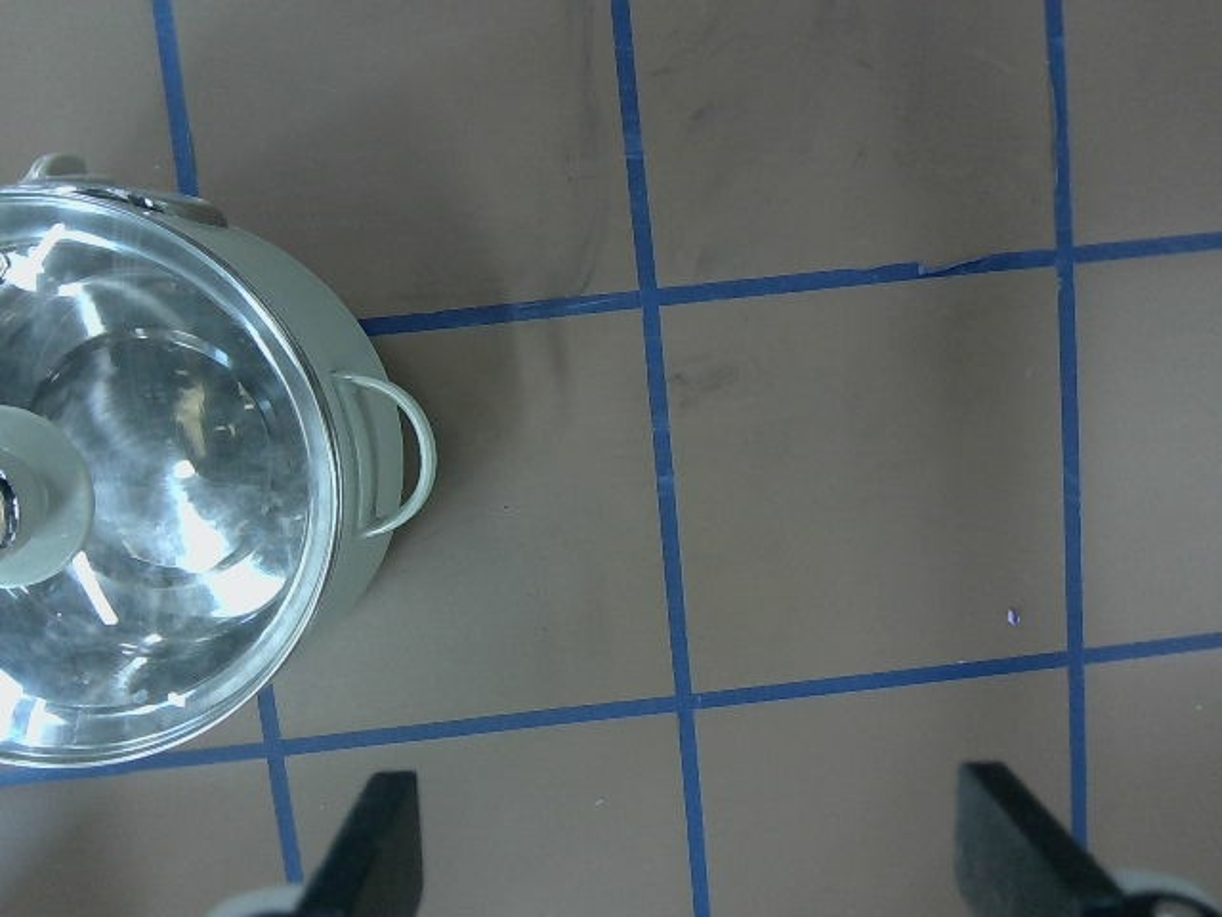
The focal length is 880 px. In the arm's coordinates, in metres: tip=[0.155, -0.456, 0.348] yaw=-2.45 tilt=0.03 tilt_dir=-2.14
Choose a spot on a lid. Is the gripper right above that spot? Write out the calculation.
Lid: pixel (167, 459)
Where the gripper would land: (622, 509)
Gap right in the picture ≈ -0.236 m
Gap up in the picture ≈ 0.037 m
Picture right, in the arm's axes = (cos(yaw), sin(yaw)) = (cos(-2.45), sin(-2.45)) = (-0.770, -0.638)
Picture up, in the arm's axes = (-sin(yaw), cos(yaw)) = (0.638, -0.770)
Move = gap right × picture right + gap up × picture up = -0.236 × (-0.770, -0.638) + 0.037 × (0.638, -0.770) = (0.205, 0.122) m
New position = tip + move = (0.155, -0.456) + (0.205, 0.122) = (0.360, -0.334) m
Distance to move = √(0.205² + 0.122²) = 0.239 m
Lined up (within 0.02 m)? 0.239 ≥ 0.02, so no
